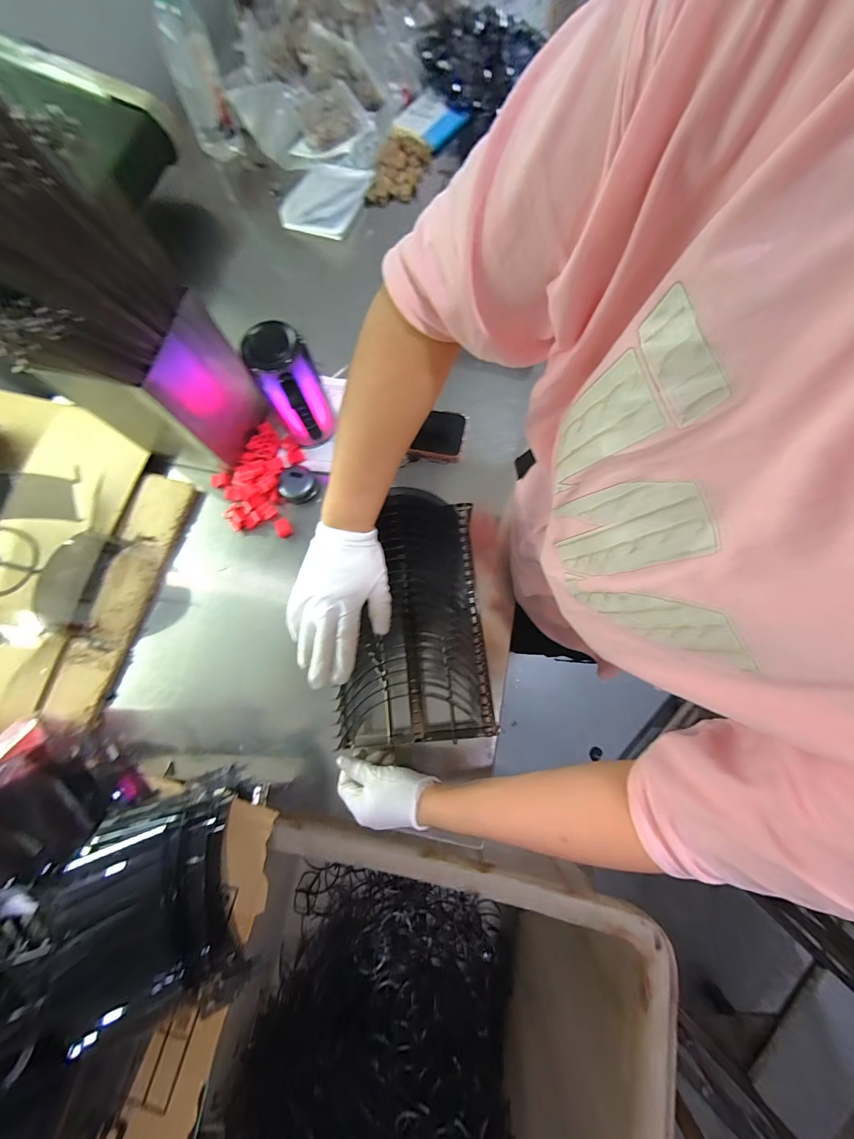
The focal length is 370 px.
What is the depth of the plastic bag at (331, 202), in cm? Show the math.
Edge pixels: (290, 190), (362, 209)
Actual size ≈ 15.0 cm
Apparent size = √((362 − 290)² + (209 − 190)²) = 74 px
Depth = focal length × actual size / apparent size = 370 × 15.0 / 74 = 75.0 cm
